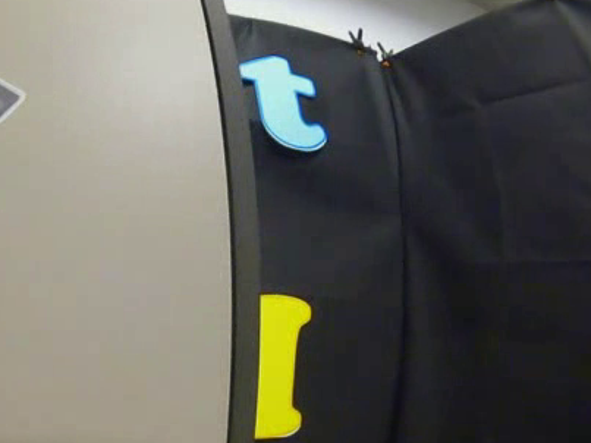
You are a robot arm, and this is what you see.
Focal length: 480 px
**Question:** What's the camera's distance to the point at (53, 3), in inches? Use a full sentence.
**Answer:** The camera is separated from the point at (53, 3) by 10.5 inches.

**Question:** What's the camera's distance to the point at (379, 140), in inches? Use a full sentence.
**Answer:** The camera is separated from the point at (379, 140) by 45.2 inches.

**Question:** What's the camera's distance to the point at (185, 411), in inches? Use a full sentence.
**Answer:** The camera is separated from the point at (185, 411) by 9.4 inches.

